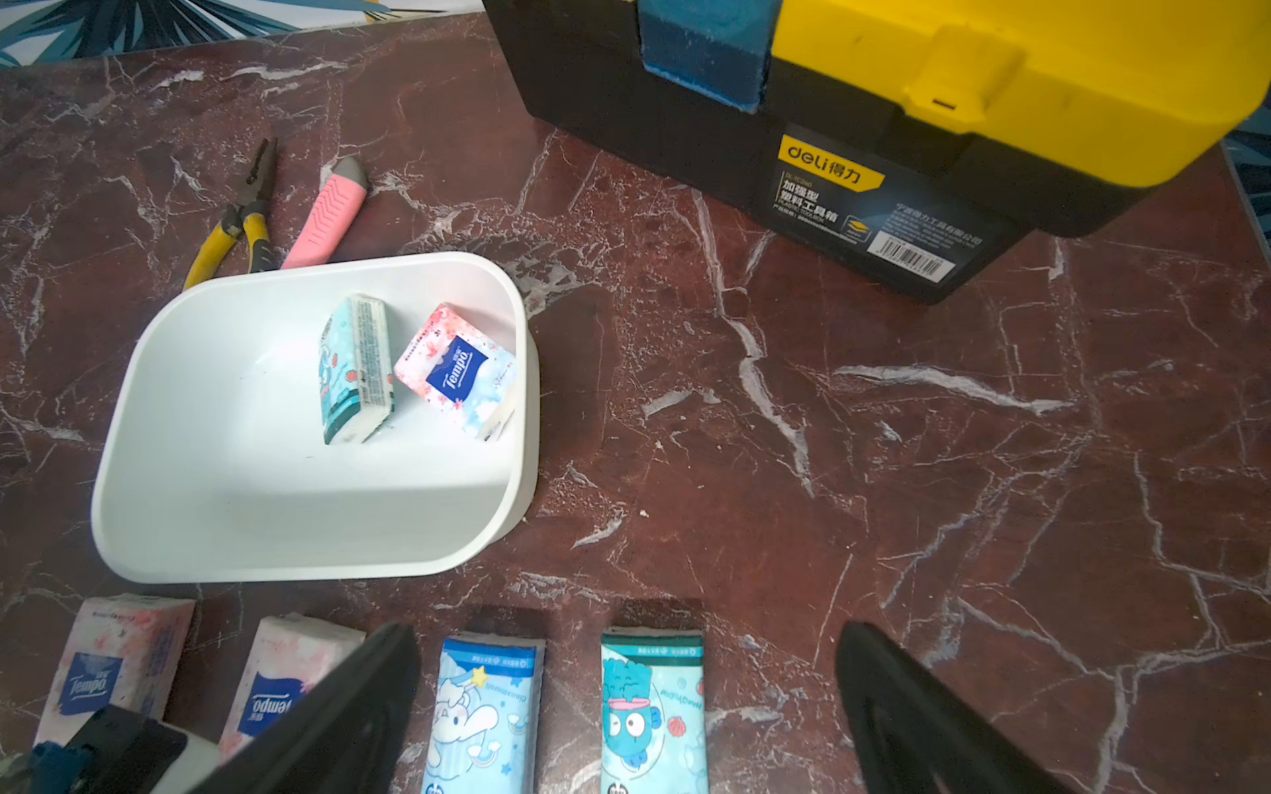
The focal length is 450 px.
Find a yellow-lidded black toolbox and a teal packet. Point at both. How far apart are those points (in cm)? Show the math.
Yellow-lidded black toolbox: pixel (911, 130), depth ≈ 18.1 cm
Teal packet: pixel (651, 676), depth ≈ 22.4 cm
Offset in the image plane ≈ 25.4 cm
Depth offset = 22.4 - 18.1 = 4.3 cm
Straight-line distance = √(offset in the image plane² + depth offset²) = √(25.4² + 4.3²) = 25.8 cm
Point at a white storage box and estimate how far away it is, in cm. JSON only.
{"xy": [227, 497], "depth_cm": 30.1}
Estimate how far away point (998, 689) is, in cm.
22.8
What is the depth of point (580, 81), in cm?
28.5
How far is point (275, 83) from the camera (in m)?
0.41
